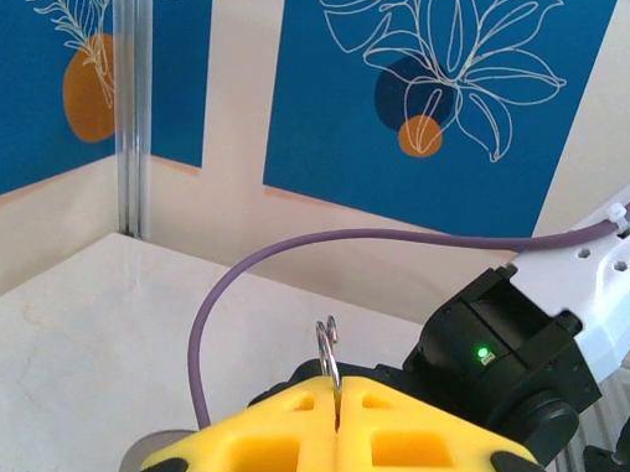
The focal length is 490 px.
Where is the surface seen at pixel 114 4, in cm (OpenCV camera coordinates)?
(-29.7, -34.4, 71.8)

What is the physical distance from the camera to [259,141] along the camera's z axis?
767mm

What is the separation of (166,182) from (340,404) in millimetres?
823

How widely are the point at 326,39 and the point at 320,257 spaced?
33.9cm

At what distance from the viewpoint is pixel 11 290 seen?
0.657 m

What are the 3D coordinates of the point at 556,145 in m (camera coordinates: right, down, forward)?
(0.322, -0.121, 0.634)

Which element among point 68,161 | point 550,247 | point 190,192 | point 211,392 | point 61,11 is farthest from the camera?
point 190,192

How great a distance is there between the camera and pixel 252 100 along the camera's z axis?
74.5cm

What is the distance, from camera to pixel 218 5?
0.705 m

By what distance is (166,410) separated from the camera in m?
0.521

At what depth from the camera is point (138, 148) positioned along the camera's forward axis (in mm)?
823

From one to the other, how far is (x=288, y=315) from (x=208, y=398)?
18.8 cm

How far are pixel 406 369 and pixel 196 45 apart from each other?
0.626m

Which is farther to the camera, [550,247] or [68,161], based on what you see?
[68,161]

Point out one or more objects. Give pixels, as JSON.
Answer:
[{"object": "purple cable", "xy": [225, 280]}, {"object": "keyring", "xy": [326, 347]}]

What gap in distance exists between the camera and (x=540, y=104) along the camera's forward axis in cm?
62.2

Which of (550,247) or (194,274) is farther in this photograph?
(194,274)

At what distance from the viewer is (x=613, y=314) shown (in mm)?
233
